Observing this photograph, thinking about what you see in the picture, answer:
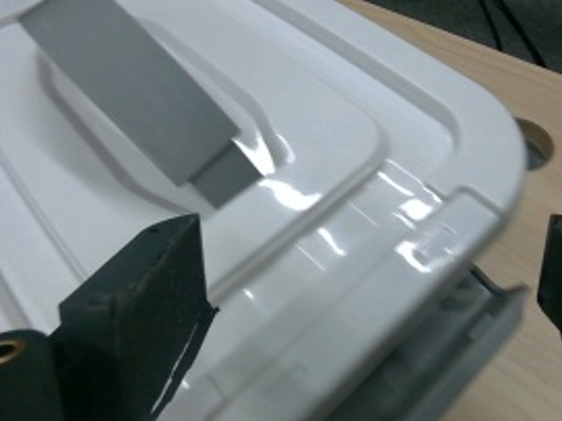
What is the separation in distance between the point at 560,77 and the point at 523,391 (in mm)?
241

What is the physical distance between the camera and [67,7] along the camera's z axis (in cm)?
15.6

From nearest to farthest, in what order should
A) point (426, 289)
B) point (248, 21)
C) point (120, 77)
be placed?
point (426, 289) → point (120, 77) → point (248, 21)

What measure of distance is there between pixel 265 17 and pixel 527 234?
0.628 ft

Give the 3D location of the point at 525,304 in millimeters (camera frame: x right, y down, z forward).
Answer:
(134, 51, 230)

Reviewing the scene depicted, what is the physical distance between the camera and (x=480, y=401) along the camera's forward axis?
210mm

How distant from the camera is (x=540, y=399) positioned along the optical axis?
20.5 centimetres

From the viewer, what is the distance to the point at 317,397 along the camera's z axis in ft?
0.37

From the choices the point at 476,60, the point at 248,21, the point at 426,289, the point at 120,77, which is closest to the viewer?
the point at 426,289

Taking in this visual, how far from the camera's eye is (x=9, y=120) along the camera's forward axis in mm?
189

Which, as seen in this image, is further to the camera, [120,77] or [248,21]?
[248,21]

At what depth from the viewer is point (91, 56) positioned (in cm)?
15.4

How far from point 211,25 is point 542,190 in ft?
0.72

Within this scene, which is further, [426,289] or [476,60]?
[476,60]

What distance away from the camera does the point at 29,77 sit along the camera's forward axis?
19.9cm

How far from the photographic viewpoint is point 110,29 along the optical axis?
155 mm

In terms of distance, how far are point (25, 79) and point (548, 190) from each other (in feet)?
0.94

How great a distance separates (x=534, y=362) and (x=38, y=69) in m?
0.27

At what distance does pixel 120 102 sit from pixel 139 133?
0.039 feet

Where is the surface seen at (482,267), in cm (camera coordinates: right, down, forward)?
(11.6, 3.3, 24.6)

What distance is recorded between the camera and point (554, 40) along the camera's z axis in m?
1.25

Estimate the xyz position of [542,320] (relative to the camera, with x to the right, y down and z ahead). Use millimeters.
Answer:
(140, 59, 225)
